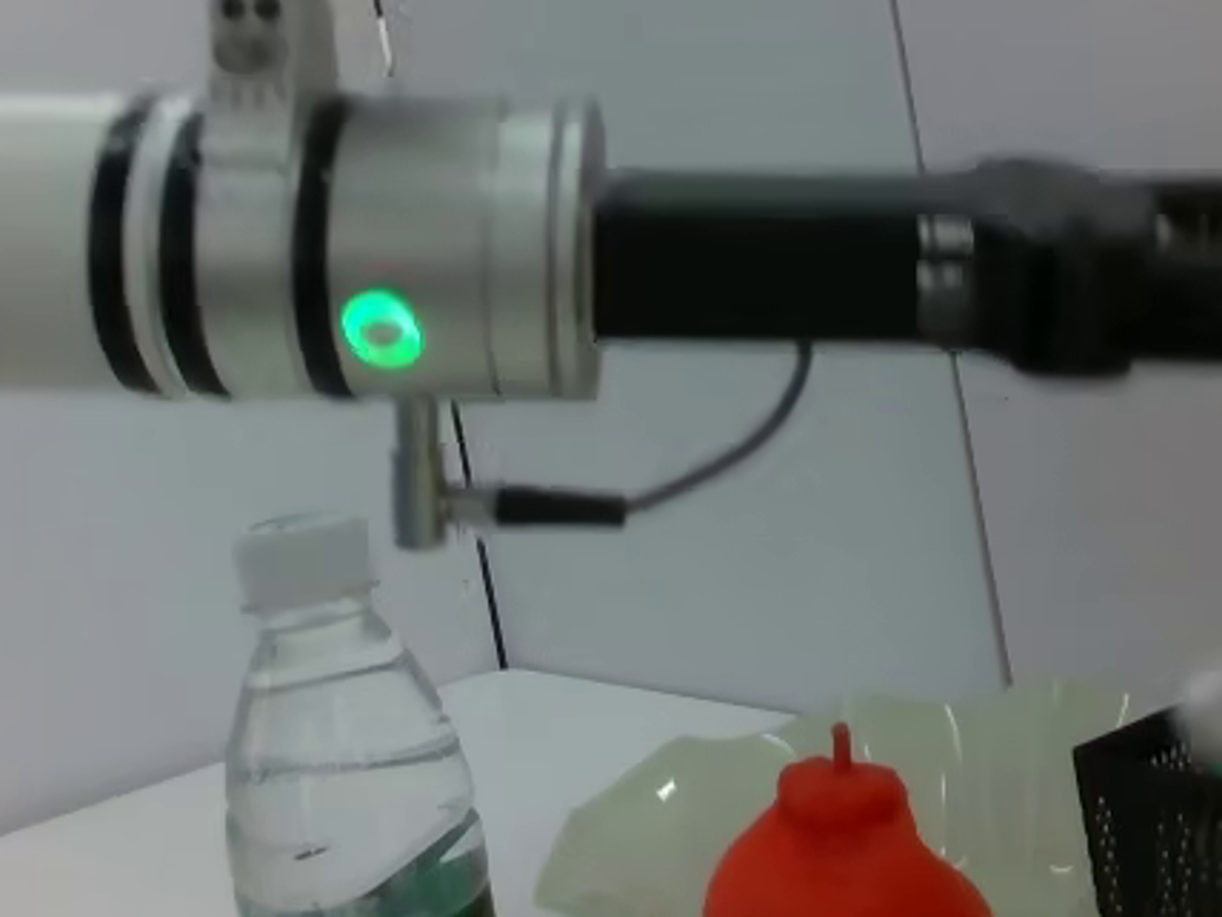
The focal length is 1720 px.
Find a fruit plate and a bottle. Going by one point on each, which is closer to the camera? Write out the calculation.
Fruit plate: at (980, 764), depth ≈ 59.8 cm
Bottle: at (361, 867), depth ≈ 40.2 cm
Depths: 40.2 < 59.8
Answer: bottle
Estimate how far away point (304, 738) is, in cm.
40.5
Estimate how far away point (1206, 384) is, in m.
0.610
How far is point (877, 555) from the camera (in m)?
0.762
